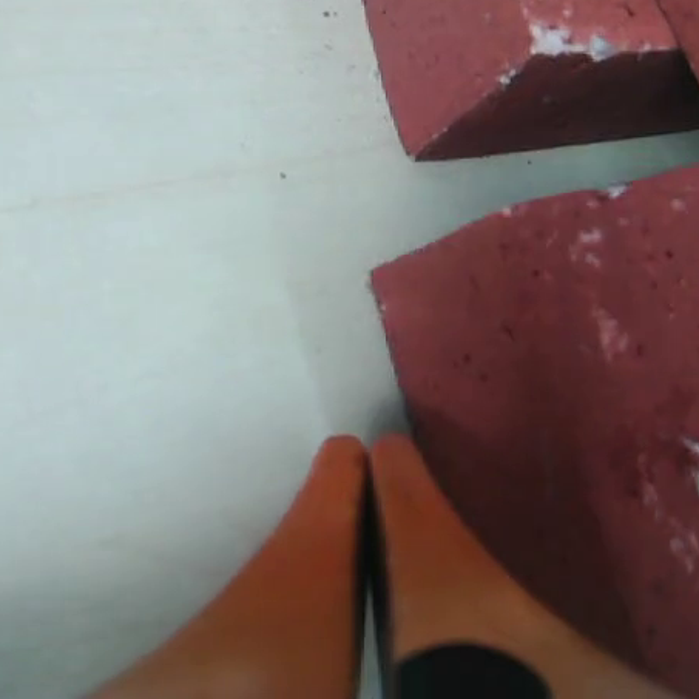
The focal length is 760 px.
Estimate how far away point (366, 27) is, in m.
0.164
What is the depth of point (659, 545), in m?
0.094
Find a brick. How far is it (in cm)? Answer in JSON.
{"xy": [509, 54], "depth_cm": 12.3}
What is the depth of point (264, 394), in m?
0.141
